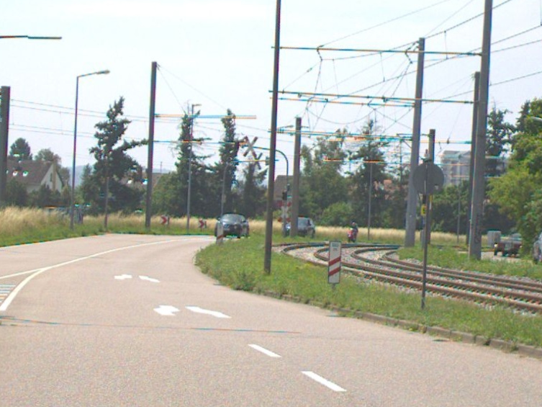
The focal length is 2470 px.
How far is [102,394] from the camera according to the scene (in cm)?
2169

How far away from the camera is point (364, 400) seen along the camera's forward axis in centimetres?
2163

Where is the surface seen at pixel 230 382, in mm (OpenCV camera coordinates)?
(-394, 1725, 23952)

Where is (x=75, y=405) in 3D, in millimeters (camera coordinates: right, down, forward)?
(-1625, 1658, 20401)

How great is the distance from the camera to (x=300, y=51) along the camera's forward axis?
70975mm

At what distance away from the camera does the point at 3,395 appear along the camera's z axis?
21334 mm

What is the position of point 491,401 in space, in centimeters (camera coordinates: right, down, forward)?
(199, 177, 2223)

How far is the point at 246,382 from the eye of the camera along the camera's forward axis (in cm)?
2400

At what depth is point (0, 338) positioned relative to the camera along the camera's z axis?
94.8 ft

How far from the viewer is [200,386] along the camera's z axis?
23080 mm

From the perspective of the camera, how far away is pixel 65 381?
2338cm

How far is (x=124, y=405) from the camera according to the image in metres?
20.6
